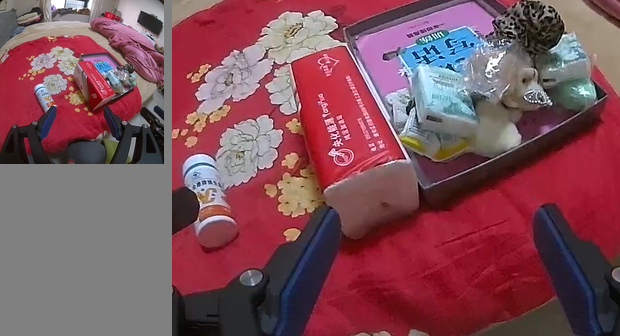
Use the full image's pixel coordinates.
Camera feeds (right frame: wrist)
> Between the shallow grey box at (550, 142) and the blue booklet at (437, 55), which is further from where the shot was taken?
blue booklet
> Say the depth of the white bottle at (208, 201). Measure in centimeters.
27.8
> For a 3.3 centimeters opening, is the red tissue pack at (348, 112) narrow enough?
no
